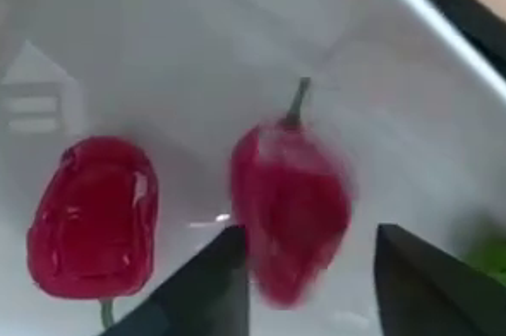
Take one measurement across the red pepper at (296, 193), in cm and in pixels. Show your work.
Physical span ~ 2.5 cm
Opposite edges: (234, 214), (345, 177)
Span in the image = sqrt((345 - 234)**2 + (214 - 177)**2) = 117 px
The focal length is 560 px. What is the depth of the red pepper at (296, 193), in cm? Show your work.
Depth = focal length * physical span / span in the image = 560 * 2.5 / 117 = 12.0 cm
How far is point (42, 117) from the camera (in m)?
0.123
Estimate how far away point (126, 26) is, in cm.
12.0
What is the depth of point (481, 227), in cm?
14.7
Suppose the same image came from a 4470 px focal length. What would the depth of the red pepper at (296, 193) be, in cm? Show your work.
Depth = focal length * physical span / span in the image = 4470 * 2.5 / 117 = 95.5 cm
